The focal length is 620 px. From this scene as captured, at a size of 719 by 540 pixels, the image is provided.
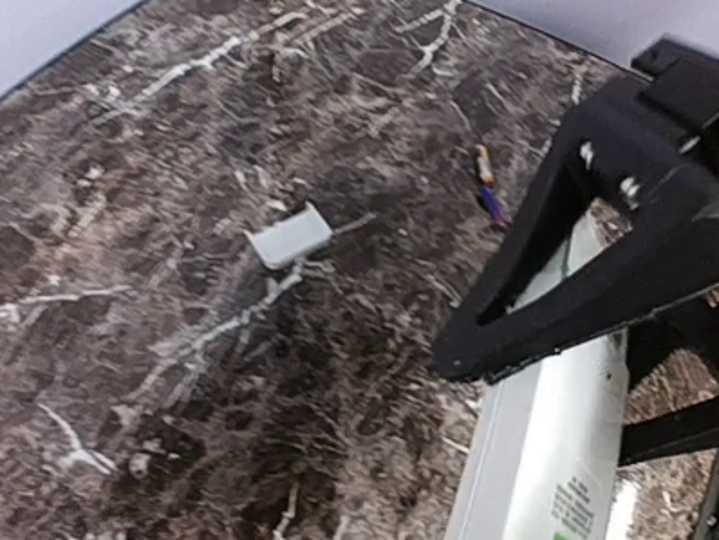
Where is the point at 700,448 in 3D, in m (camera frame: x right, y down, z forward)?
(0.101, 0.055, 0.161)

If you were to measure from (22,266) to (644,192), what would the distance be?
0.449 meters

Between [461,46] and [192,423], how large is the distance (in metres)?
0.473

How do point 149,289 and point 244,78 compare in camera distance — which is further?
point 244,78

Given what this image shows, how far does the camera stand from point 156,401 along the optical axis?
0.383 metres

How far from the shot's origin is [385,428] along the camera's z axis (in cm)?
38.2

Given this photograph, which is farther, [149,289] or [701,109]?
[149,289]

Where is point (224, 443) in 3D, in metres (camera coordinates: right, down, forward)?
(-0.085, 0.107, 0.370)

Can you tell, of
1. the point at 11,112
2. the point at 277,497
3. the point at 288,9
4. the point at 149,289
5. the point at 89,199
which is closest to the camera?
the point at 277,497

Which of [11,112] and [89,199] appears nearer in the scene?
[89,199]

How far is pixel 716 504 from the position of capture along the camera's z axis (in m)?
0.353

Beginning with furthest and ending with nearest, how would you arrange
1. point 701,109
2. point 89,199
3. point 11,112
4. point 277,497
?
point 11,112 → point 89,199 → point 277,497 → point 701,109

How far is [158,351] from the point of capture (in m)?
0.403

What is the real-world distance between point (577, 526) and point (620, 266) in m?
0.066

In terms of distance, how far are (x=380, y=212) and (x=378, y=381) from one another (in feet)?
0.476

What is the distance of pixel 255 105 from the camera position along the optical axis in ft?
1.806

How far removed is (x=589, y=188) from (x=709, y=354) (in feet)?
0.245

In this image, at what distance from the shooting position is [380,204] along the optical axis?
48.9 centimetres

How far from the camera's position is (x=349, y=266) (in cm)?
45.4

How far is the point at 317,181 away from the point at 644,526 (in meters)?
0.355

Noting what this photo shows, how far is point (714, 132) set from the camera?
0.117 m

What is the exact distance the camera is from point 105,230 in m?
0.458

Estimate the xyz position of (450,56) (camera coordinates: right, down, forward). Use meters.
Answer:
(0.093, -0.223, 0.618)
